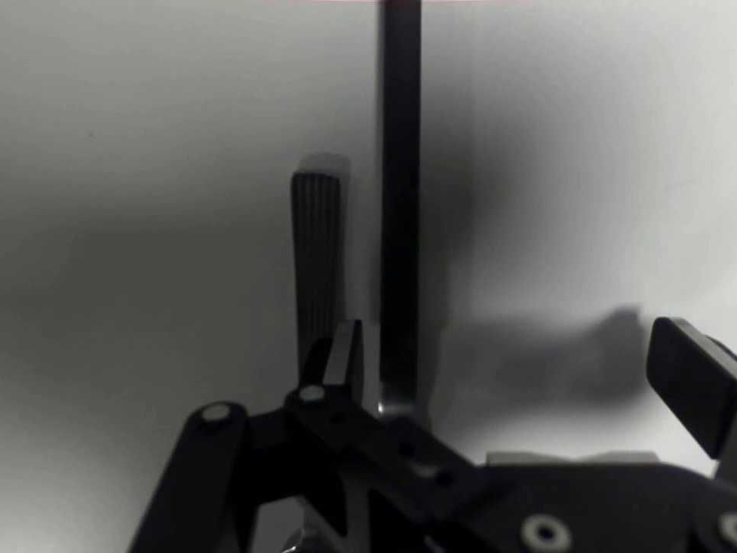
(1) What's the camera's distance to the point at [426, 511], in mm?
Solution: It's about 76 millimeters away.
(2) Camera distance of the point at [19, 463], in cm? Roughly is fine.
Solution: The depth is 18 centimeters.
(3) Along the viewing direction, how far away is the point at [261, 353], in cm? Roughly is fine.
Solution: Depth: 17 centimeters.
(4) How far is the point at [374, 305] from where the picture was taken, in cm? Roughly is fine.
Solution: Roughly 16 centimeters.
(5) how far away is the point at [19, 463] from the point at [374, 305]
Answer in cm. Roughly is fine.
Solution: Close to 13 centimeters.
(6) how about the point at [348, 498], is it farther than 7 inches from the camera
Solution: no
